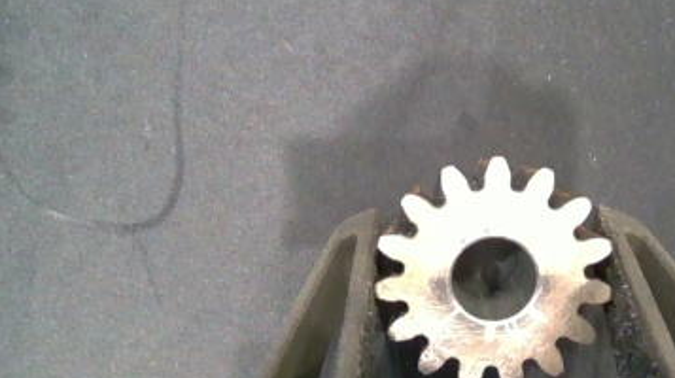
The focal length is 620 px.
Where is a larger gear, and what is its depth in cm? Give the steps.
Pixel: (498, 223)
Edges: (490, 366), (498, 157)
Size in pixels = √((498 - 490)² + (366 - 157)²) = 209 px
Physical size ≈ 3.7 cm
Depth = focal length × physical size / size in pixels = 620 × 3.7 / 209 = 11.0 cm
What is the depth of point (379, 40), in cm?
12.4
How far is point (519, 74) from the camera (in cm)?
12.5
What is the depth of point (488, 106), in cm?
12.6
